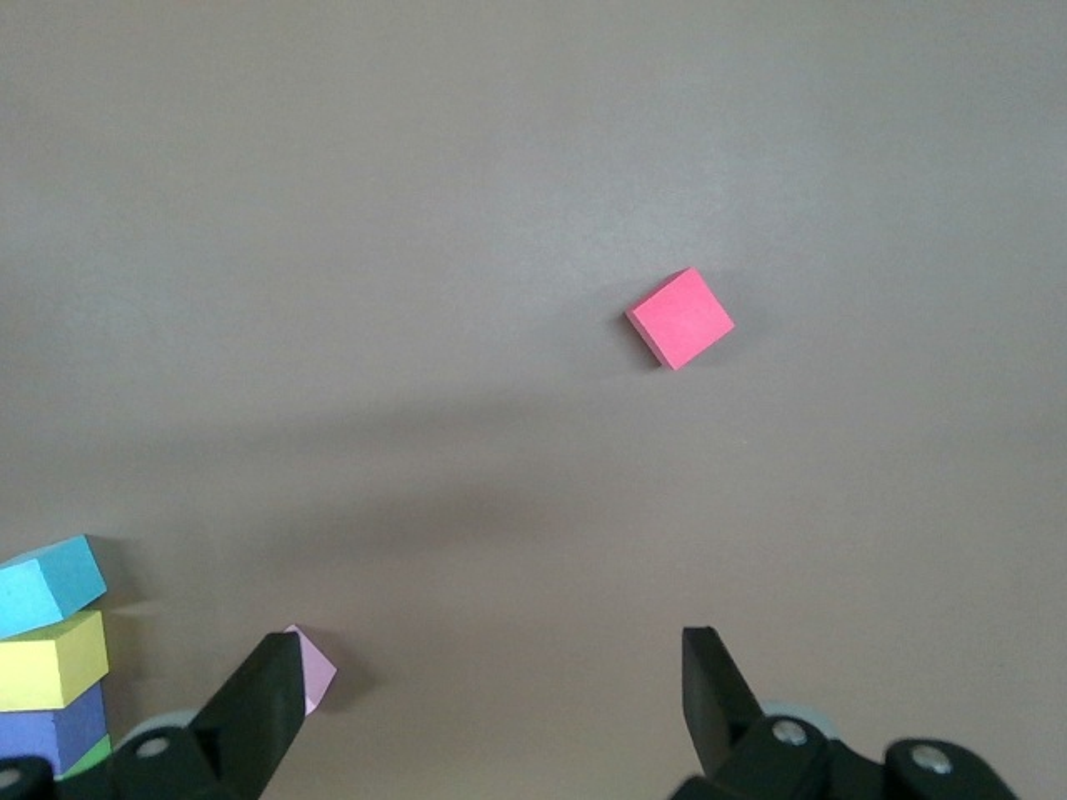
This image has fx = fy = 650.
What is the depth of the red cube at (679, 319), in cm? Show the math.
True span ≈ 6.5 cm
Edge pixels: (646, 344), (714, 294)
Span in pixels = √((714 - 646)² + (344 - 294)²) = 84 px
Depth = focal length · true span / span in pixels = 650 · 6.5 / 84 = 50.3 cm
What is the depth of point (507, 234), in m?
0.556
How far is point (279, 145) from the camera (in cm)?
54.8
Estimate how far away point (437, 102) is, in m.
0.542
